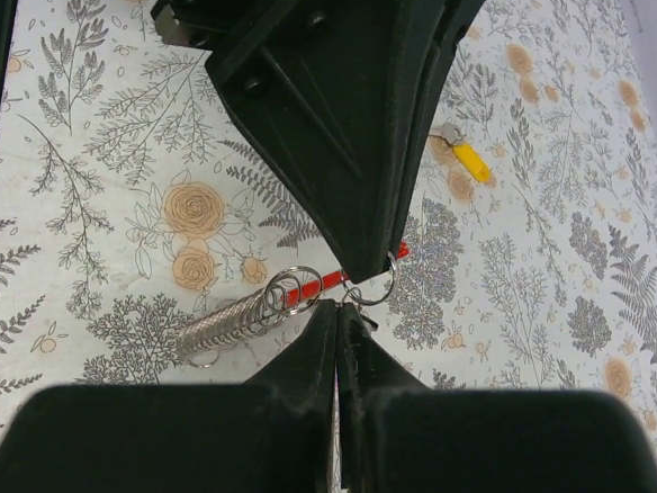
**Question:** Which is more close to camera, the spot at <642, 338> or the spot at <97, 296>?
1) the spot at <642, 338>
2) the spot at <97, 296>
**Answer:** 2

**Question:** If I'm looking through this camera, how far away is the spot at <54, 277>?
1) 25.2 cm
2) 52.3 cm
**Answer:** 1

**Question:** I'd like the distance from the camera to the spot at <307, 190>.
1) 14.8 cm
2) 8.8 cm
**Answer:** 1

**Question:** What's the distance to the spot at <413, 382> from the camera position?
1) 5.1 cm
2) 3.2 cm
3) 8.2 cm
4) 2.0 cm
**Answer:** 3

**Question:** Looking at this photo, what's the depth of the spot at <254, 60>?
1) 9.2 cm
2) 13.2 cm
**Answer:** 2

**Question:** Tell me how far into the scene the spot at <439, 238> sits, measured from the camera.
1) 22.2 cm
2) 63.2 cm
3) 106.8 cm
4) 37.4 cm
**Answer:** 4

